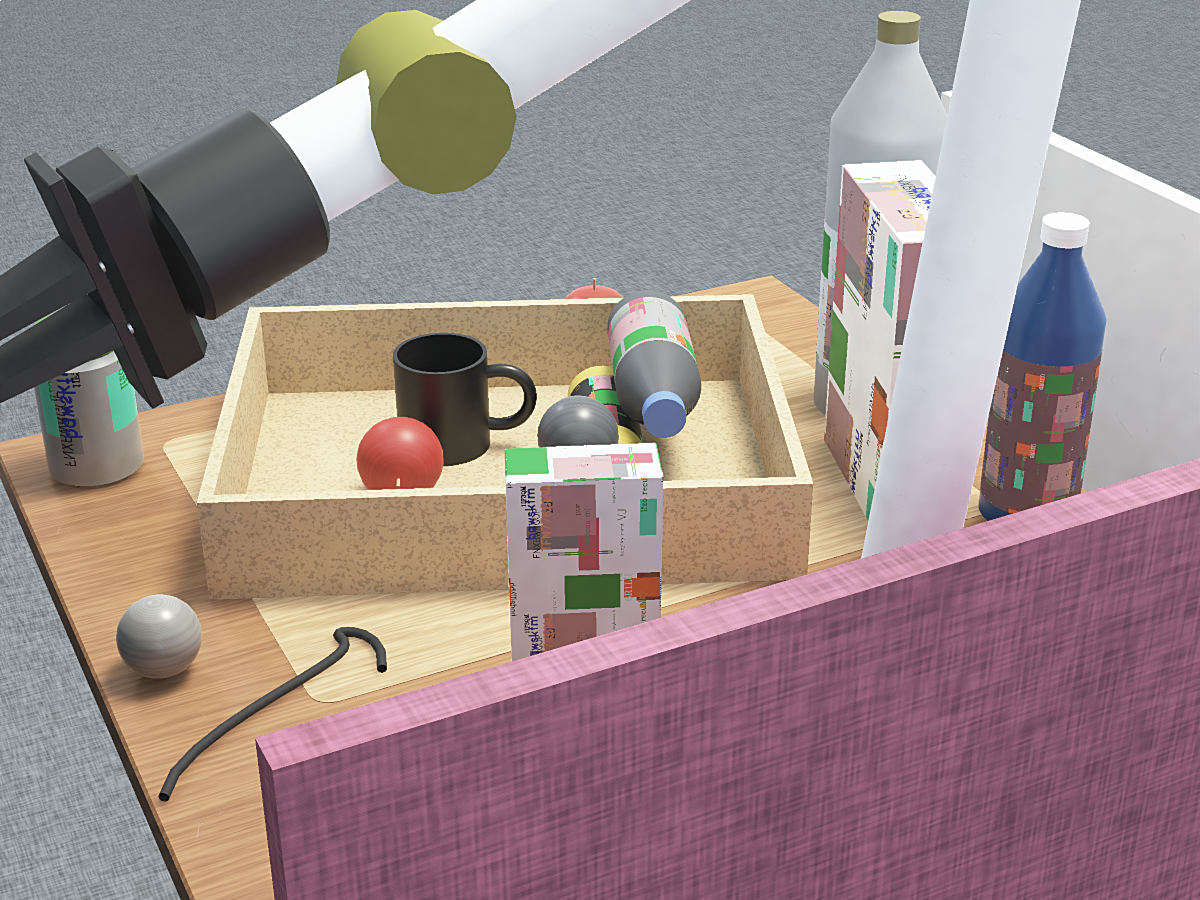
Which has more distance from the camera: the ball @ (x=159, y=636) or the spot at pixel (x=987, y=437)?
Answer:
The spot at pixel (x=987, y=437) is deeper.
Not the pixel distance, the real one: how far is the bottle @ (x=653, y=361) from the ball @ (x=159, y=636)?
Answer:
Around 0.40 m.
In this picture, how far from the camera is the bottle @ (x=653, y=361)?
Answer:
I'd say 1.27 m.
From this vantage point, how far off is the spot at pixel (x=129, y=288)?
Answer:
0.71 m from the camera.
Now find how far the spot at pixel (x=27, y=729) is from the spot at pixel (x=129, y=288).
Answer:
Roughly 1.76 m.
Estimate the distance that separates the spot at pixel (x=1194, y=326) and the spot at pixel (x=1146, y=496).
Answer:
Around 0.72 m.
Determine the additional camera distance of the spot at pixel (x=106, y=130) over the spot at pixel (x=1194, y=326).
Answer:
Around 2.91 m, I think.
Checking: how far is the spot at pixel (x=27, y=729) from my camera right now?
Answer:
About 2.33 m from the camera.
